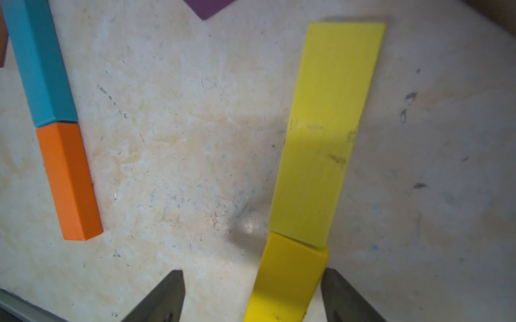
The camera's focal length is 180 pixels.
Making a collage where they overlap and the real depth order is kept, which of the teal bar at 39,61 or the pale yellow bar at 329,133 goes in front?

The pale yellow bar

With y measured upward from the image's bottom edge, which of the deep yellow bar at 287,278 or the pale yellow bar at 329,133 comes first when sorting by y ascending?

The deep yellow bar

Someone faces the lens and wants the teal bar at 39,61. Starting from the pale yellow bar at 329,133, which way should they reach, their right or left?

Right

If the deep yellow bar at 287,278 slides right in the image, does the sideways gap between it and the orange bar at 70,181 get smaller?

No

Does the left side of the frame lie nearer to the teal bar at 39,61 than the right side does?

Yes

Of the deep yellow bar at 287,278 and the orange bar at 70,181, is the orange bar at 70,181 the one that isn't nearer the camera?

Yes

